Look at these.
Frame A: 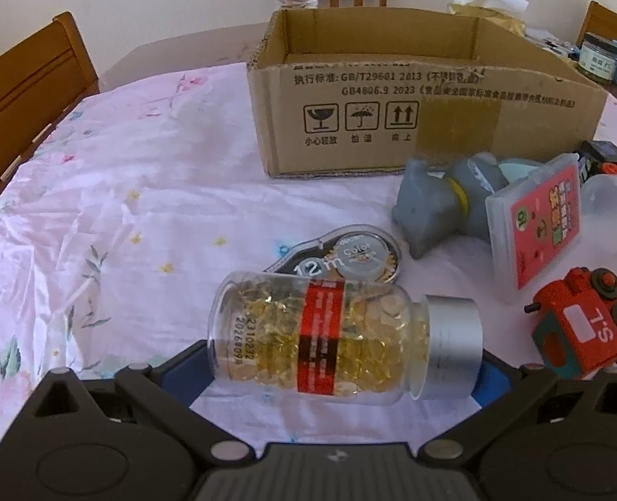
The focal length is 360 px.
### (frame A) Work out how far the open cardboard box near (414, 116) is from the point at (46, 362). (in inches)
9.9in

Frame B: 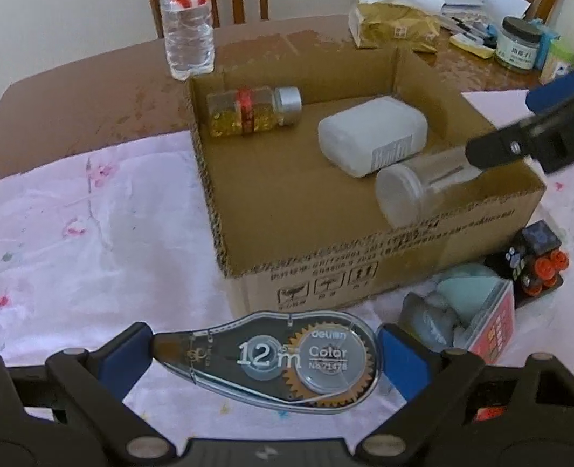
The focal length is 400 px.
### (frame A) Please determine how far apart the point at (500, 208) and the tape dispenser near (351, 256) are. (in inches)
2.9in

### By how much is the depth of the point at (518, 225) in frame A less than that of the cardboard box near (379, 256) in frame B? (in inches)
4.1in

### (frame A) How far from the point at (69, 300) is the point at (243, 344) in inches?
5.1in

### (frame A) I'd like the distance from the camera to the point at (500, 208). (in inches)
5.6in

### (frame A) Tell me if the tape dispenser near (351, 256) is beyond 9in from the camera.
no

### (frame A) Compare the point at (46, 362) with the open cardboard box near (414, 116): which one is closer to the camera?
the point at (46, 362)

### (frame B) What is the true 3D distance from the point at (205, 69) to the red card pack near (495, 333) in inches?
18.2in

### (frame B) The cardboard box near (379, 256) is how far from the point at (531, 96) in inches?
6.6in

